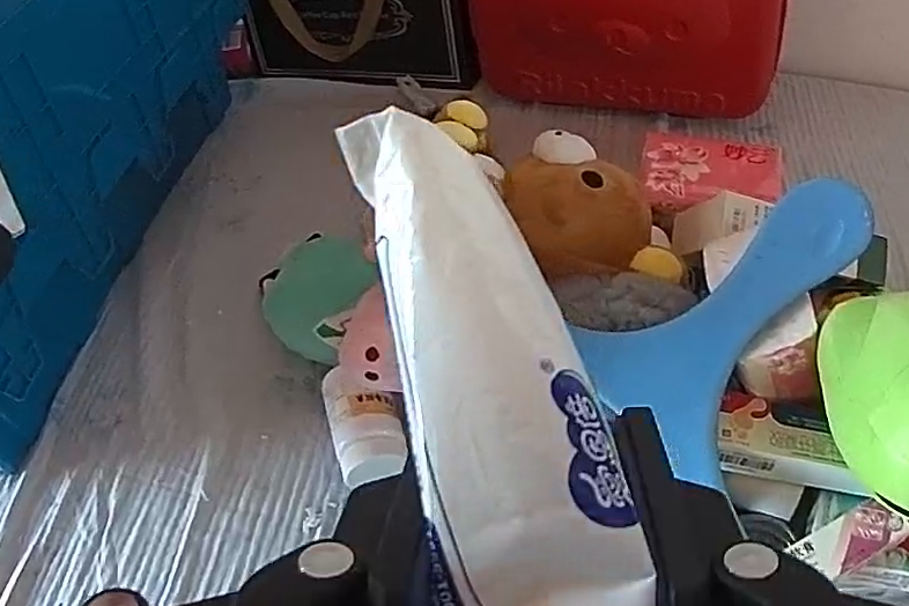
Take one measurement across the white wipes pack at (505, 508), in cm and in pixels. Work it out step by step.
Real size: about 2.5 cm
Opposite edges: (429, 523), (627, 485)
Size in pixels = sqrt((627 - 429)^2 + (523 - 485)^2) = 202 px
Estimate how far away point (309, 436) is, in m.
0.463
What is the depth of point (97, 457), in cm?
44.8
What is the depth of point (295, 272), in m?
0.480
